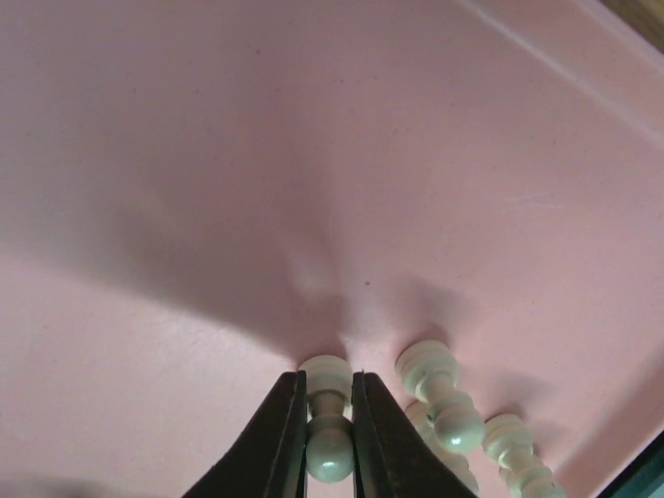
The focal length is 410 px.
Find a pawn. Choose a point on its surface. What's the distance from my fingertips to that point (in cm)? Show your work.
Where the fingertips would meet: at (331, 397), depth ≈ 9.5 cm
Pawn: at (427, 368), depth ≈ 10.6 cm
Forward = object depth - fingertip depth = 10.6 - 9.5 = 1.1 cm
Right of the fingertips ≈ 2.5 cm
Down from the fingertips ≈ -0.4 cm
Total distance = √(forward² + right² + down²) = √(1.1² + 2.5² + (-0.4)²) = 2.8 cm
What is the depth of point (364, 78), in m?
0.078
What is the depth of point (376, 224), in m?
0.093
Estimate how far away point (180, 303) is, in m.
0.092
